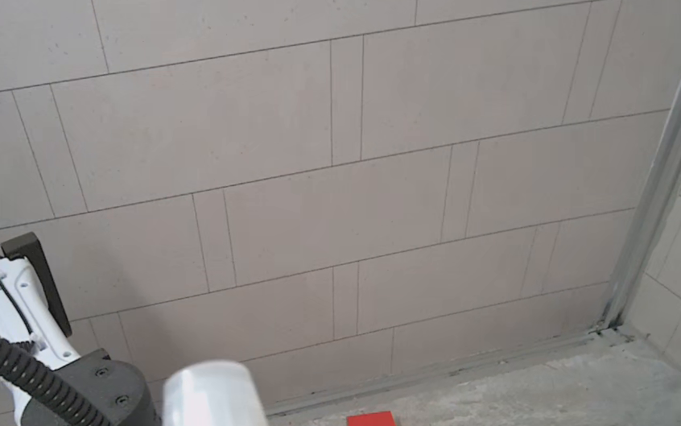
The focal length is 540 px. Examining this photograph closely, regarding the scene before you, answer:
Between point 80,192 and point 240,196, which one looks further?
point 240,196

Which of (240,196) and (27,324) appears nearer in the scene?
(27,324)

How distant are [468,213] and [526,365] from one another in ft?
0.775

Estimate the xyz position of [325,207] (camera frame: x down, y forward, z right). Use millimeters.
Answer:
(-1, 709, -23)

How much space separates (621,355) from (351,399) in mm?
407

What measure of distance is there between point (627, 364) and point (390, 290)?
0.364 metres

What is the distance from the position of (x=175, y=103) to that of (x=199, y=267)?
191 millimetres

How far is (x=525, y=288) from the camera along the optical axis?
870 mm

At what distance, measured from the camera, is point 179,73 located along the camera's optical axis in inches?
23.33

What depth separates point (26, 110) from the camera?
0.555 metres

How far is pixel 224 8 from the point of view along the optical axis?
0.584 meters

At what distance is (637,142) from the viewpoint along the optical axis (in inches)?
31.75

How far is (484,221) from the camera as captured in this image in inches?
31.22

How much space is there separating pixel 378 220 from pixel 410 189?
5.4cm

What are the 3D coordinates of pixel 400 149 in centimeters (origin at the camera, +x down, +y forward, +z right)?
(-6.4, 70.7, 6.8)

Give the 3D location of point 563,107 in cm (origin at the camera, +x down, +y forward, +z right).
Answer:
(-10.9, 75.1, 26.9)

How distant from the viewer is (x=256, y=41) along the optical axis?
0.605m

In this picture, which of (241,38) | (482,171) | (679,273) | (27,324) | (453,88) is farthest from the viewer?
(679,273)

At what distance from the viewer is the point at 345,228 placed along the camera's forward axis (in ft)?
2.390

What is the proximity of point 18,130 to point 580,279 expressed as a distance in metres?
0.802

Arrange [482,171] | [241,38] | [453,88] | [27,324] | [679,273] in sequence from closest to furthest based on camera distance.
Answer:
[27,324]
[241,38]
[453,88]
[482,171]
[679,273]

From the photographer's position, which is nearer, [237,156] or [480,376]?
[237,156]

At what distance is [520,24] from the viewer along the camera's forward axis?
689 millimetres
